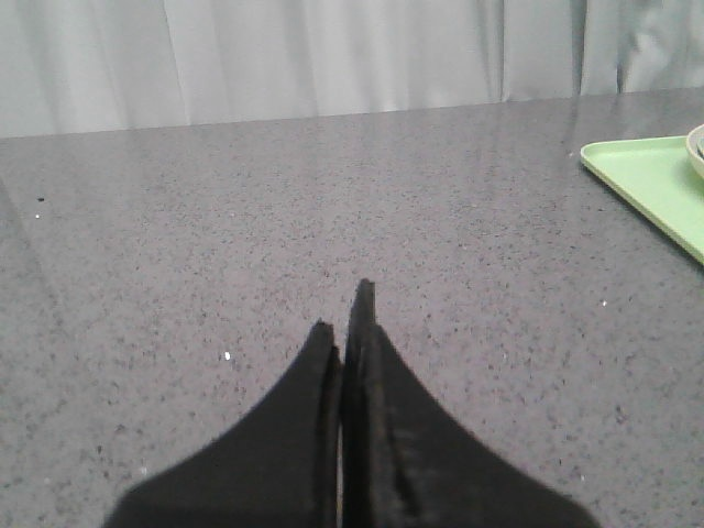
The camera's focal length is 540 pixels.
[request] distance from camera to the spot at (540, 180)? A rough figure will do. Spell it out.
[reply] Fifty centimetres
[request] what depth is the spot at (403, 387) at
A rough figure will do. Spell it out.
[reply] Nine centimetres
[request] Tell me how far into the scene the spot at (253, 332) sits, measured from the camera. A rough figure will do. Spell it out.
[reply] Thirty-two centimetres
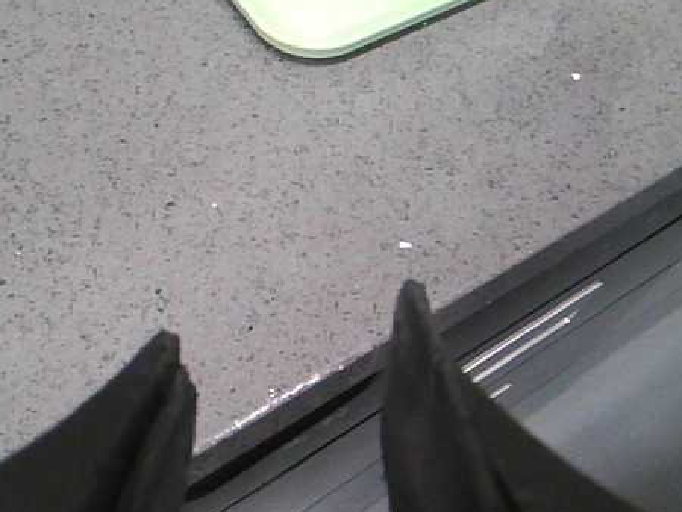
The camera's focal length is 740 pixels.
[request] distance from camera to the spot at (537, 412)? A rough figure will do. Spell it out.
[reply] One hundred thirteen centimetres
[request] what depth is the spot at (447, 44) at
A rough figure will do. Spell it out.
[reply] Thirty-eight centimetres
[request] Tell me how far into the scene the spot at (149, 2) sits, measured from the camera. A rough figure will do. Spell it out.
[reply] Thirty-seven centimetres
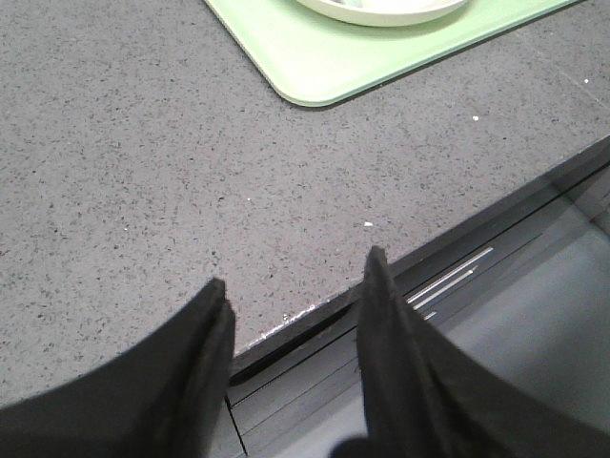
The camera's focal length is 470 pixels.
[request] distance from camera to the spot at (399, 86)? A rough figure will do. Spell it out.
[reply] Thirty-nine centimetres
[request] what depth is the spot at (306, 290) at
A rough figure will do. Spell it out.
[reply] Twenty-nine centimetres
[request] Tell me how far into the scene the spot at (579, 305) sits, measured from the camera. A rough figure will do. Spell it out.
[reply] One hundred fifteen centimetres
